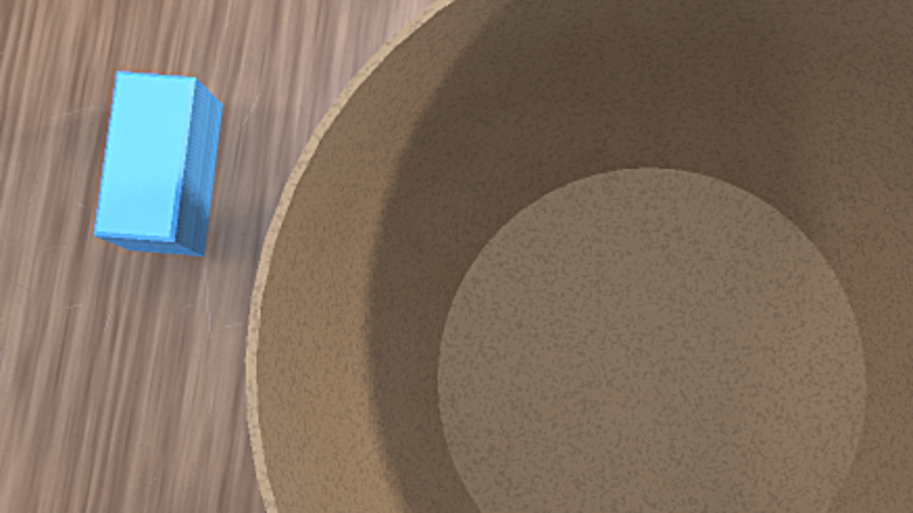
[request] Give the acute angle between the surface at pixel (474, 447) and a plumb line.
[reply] 90 deg
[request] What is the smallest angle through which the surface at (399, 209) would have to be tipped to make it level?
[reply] 76 deg
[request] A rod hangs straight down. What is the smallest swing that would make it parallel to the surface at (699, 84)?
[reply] 16 deg
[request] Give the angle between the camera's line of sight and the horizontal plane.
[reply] 81 deg
